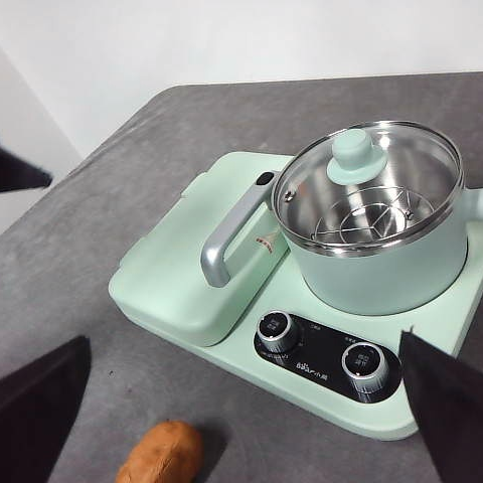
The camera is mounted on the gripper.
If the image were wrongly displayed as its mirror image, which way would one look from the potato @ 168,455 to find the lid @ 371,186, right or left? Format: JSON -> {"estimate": "left"}
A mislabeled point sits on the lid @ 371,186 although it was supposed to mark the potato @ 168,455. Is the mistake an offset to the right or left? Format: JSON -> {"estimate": "right"}
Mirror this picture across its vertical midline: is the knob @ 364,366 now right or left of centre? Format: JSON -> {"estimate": "left"}
